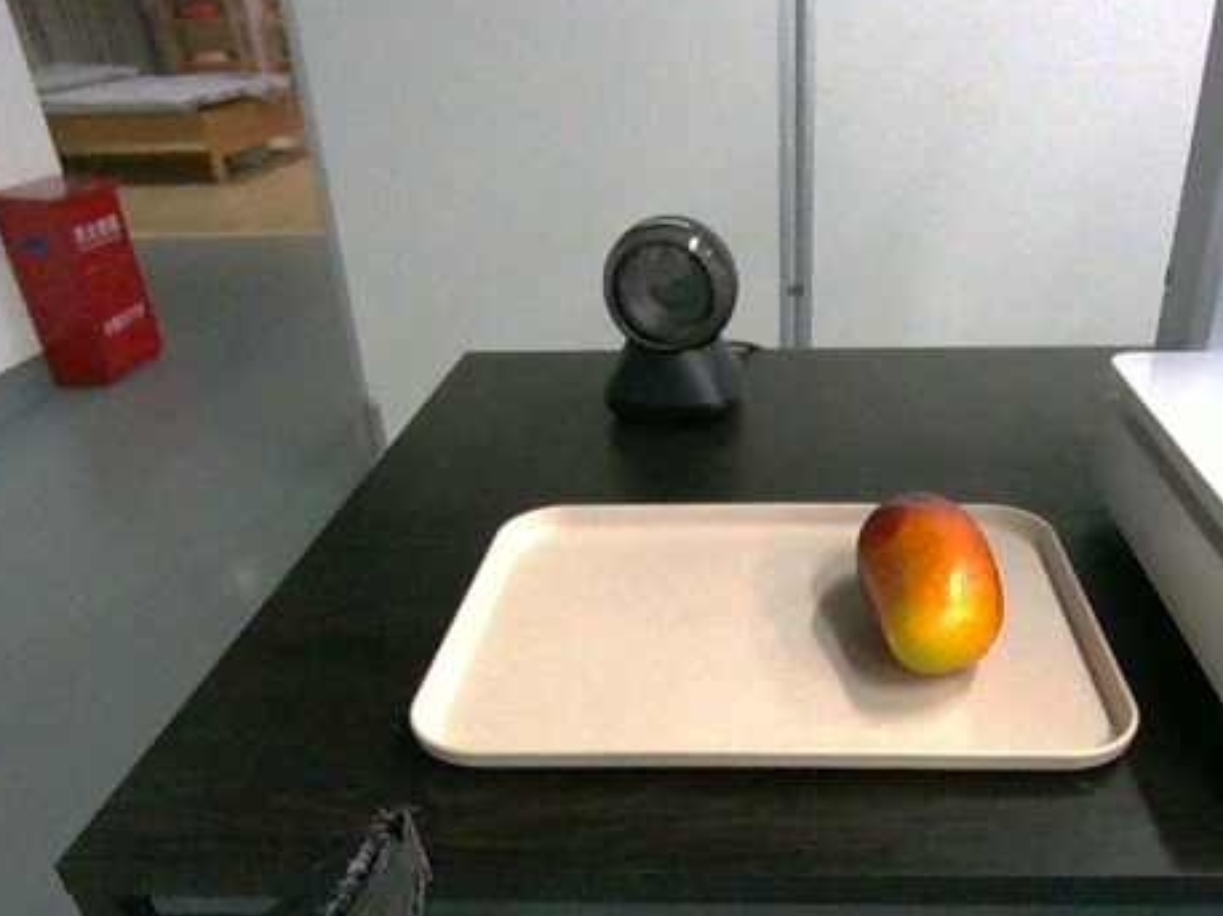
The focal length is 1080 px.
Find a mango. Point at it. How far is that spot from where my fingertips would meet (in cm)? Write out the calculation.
Where the fingertips would meet: pixel (847, 845), depth ≈ 10.0 cm
Mango: pixel (927, 580), depth ≈ 46.2 cm
Ahead = object depth − fingertip depth = 46.2 − 10.0 = 36.2 cm
Right of the fingertips ≈ 6.6 cm
Down from the fingertips ≈ -3.2 cm
Straight-line distance = √(ahead² + right² + down²) = √(36.2² + 6.6² + (-3.2)²) = 36.9 cm
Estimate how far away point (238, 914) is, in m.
0.409
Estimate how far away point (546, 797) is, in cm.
42.3
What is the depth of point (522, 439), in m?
0.731
